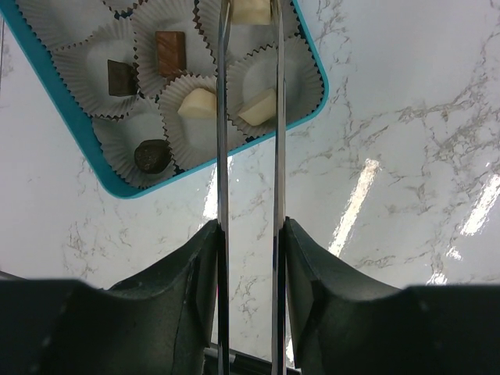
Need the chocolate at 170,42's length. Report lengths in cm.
3.8 cm.
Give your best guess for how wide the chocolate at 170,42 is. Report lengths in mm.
22 mm.
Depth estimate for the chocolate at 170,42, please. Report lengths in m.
0.238 m.
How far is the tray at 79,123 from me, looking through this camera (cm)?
23.9 cm.
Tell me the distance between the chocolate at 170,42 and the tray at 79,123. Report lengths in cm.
9.6 cm.
